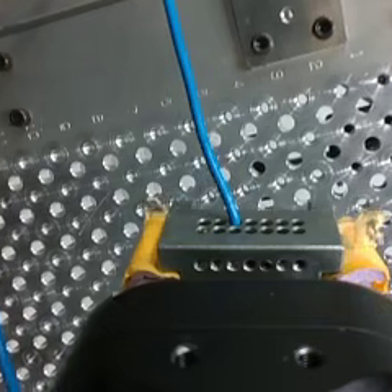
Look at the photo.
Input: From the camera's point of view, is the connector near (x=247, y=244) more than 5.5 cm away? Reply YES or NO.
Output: YES
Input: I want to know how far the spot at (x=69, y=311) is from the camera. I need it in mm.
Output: The camera is 310 mm from the spot at (x=69, y=311).
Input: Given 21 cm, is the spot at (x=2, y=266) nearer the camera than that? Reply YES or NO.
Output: NO
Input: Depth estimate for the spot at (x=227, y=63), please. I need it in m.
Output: The spot at (x=227, y=63) sits about 0.251 m away.
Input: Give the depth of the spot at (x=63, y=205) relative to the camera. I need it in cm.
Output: Somewhere near 29.4 cm.
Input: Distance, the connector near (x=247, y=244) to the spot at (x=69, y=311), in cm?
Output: I get 22.3 cm.
